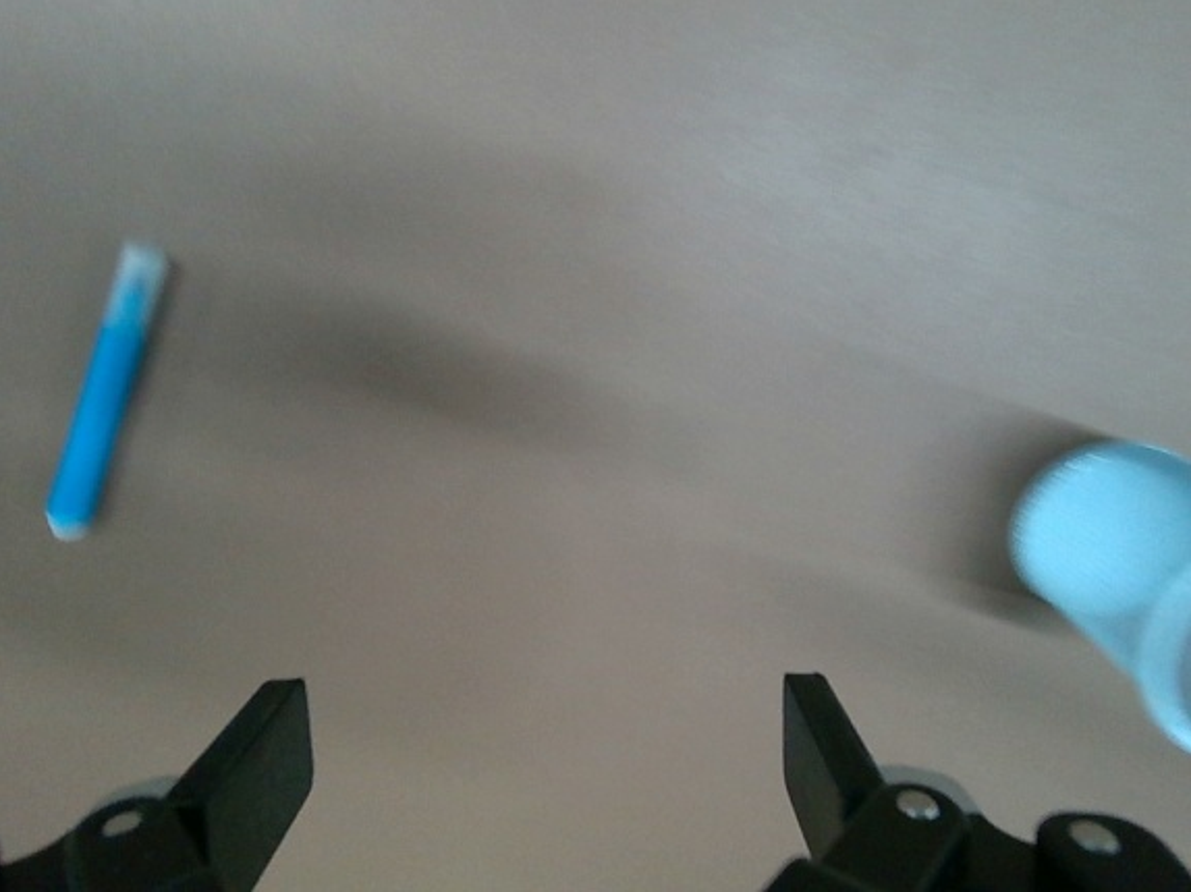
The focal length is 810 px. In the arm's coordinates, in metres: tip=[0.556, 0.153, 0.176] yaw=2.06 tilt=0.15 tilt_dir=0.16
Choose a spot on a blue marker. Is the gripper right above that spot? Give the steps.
Blue marker: at (142, 270)
Where the gripper would land: (589, 432)
Gap right in the picture ≈ -0.177 m
Gap up in the picture ≈ 0.070 m
Picture right, in the arm's axes = (cos(yaw), sin(yaw)) = (cos(2.06), sin(2.06)) = (-0.470, 0.883)
Picture up, in the arm's axes = (-sin(yaw), cos(yaw)) = (-0.883, -0.470)
Move = gap right × picture right + gap up × picture up = -0.177 × (-0.470, 0.883) + 0.070 × (-0.883, -0.470) = (0.021, -0.189) m
Target = tip + move = (0.556, 0.153) + (0.021, -0.189) = (0.577, -0.036) m
Distance to move = √(0.021² + (-0.189)²) = 0.190 m
Lined up (within 0.02 m)? 0.190 ≥ 0.02, so no
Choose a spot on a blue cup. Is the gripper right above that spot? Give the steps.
Blue cup: at (1138, 540)
Where the gripper would land: (589, 432)
Gap right in the picture ≈ 0.192 m
Gap up in the picture ≈ -0.022 m
Picture right, in the arm's axes = (cos(yaw), sin(yaw)) = (cos(2.06), sin(2.06)) = (-0.470, 0.883)
Picture up, in the arm's axes = (-sin(yaw), cos(yaw)) = (-0.883, -0.470)
Move = gap right × picture right + gap up × picture up = 0.192 × (-0.470, 0.883) + (-0.022) × (-0.883, -0.470) = (-0.071, 0.180) m
Target = tip + move = (0.556, 0.153) + (-0.071, 0.180) = (0.485, 0.333) m
Distance to move = √((-0.071)² + 0.180²) = 0.193 m
Lined up (within 0.02 m)? 0.193 ≥ 0.02, so no
